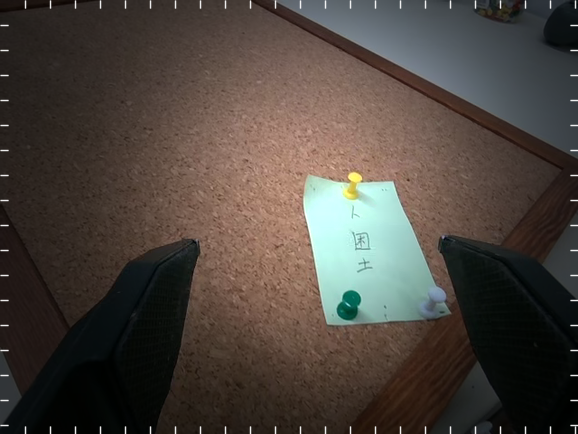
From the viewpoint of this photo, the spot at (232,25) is 0.299 m away.
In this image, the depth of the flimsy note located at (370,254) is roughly 0.156 m.
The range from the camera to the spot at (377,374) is 0.122 m.
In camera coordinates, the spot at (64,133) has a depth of 0.183 m.
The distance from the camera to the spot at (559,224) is 0.182 m.
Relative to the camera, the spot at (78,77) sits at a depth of 0.218 m.
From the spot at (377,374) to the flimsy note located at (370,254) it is 0.051 m.
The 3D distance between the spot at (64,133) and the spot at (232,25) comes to 0.181 m.
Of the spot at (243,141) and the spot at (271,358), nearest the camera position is the spot at (271,358).
